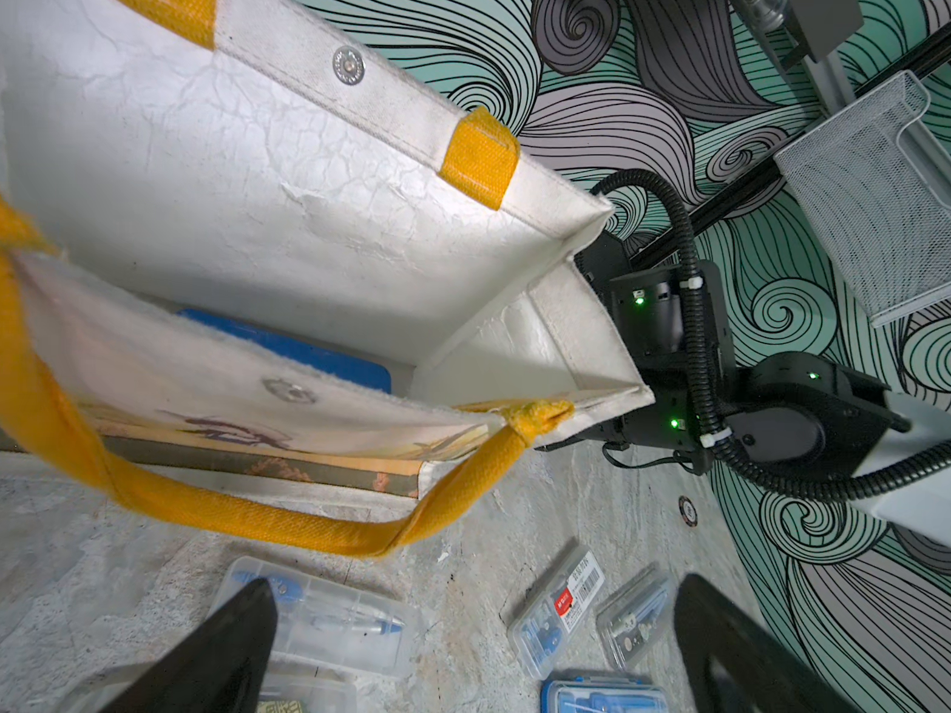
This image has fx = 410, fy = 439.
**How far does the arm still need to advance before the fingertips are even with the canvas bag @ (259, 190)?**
14.5 centimeters.

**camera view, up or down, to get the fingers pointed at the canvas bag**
Up.

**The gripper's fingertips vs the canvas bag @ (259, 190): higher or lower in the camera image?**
Lower.

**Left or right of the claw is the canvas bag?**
Left.

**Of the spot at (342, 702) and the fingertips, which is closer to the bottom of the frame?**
The spot at (342, 702).

